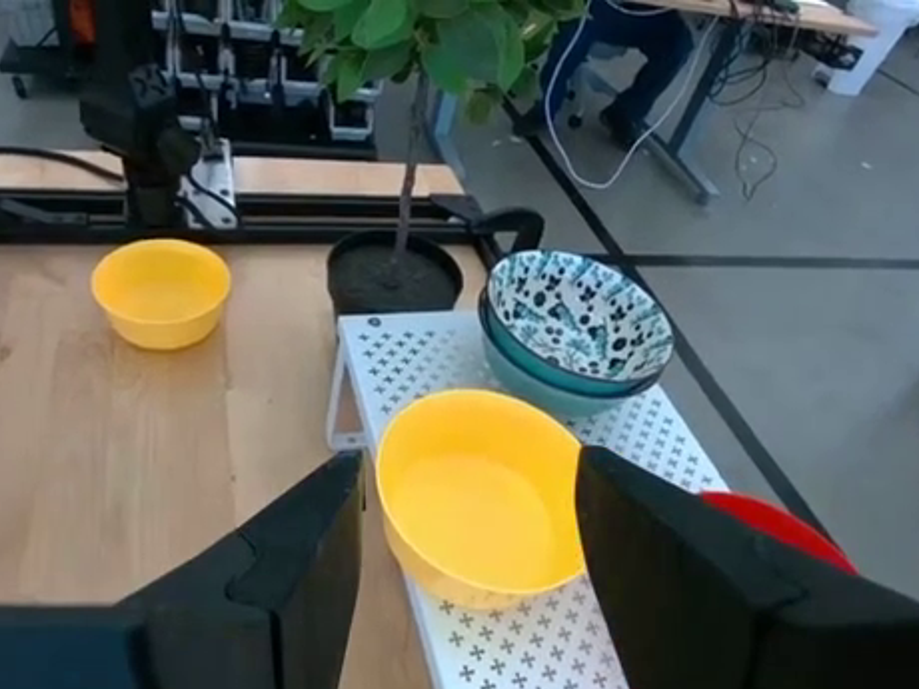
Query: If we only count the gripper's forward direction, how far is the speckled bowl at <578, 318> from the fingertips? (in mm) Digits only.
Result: 334
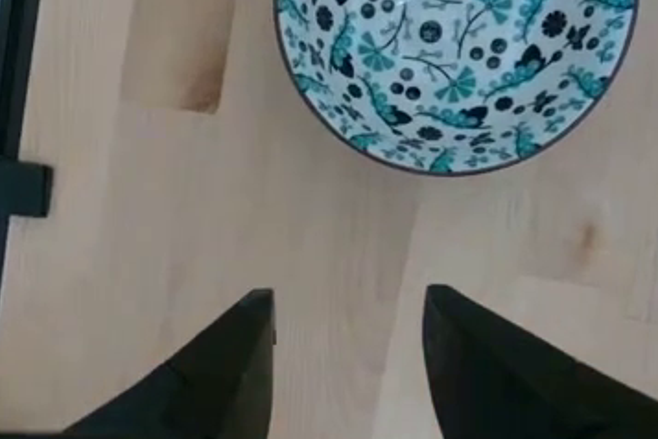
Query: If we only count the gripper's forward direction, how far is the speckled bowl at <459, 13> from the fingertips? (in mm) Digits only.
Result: 160
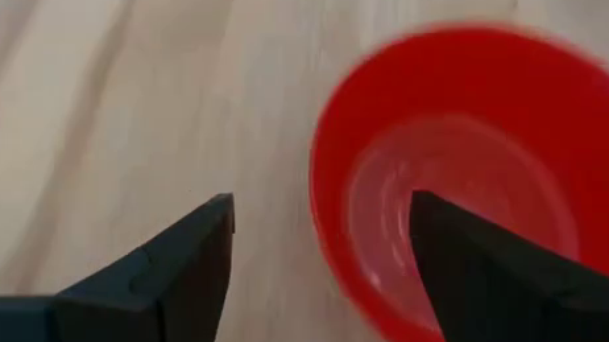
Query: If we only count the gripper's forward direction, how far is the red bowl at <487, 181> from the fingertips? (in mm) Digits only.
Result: 61
